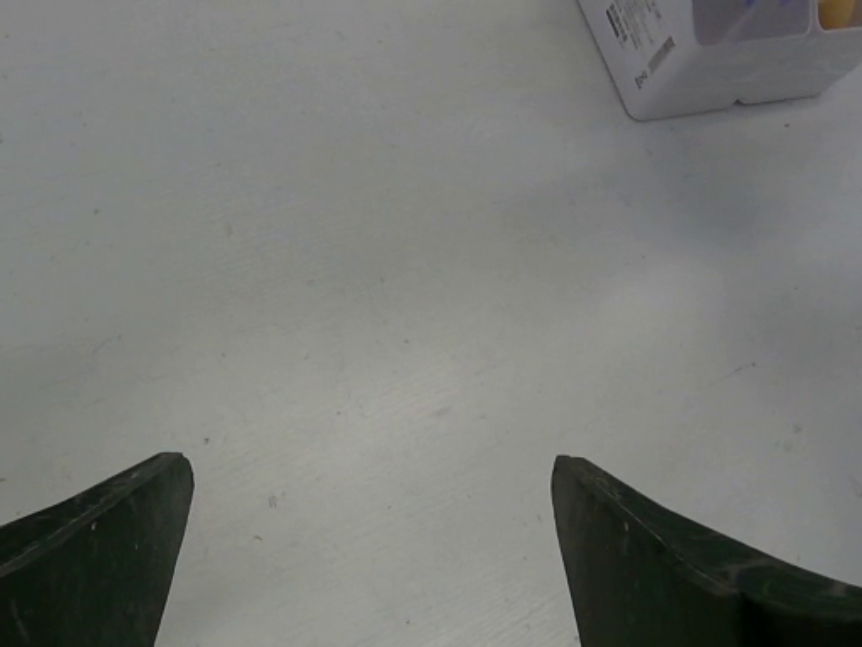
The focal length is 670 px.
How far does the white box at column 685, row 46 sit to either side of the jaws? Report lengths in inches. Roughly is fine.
Right by 7 inches.
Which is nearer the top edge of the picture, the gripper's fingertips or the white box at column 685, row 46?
The white box at column 685, row 46.
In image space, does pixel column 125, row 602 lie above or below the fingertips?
Below.
